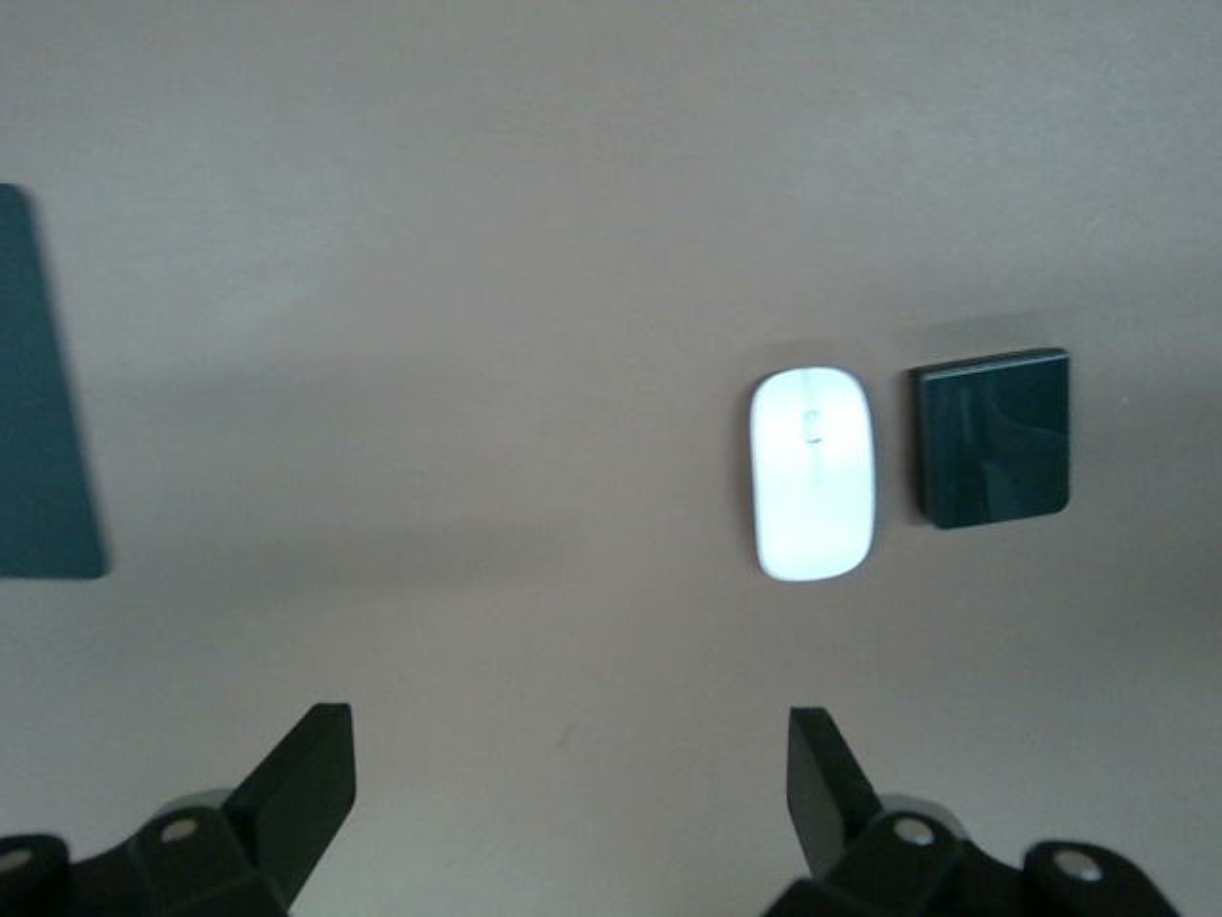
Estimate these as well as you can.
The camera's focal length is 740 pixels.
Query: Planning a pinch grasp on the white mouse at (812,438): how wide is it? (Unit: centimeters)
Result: 5.8 cm
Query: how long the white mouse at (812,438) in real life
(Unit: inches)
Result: 4.2 in
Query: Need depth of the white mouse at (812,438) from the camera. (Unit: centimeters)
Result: 35.8 cm
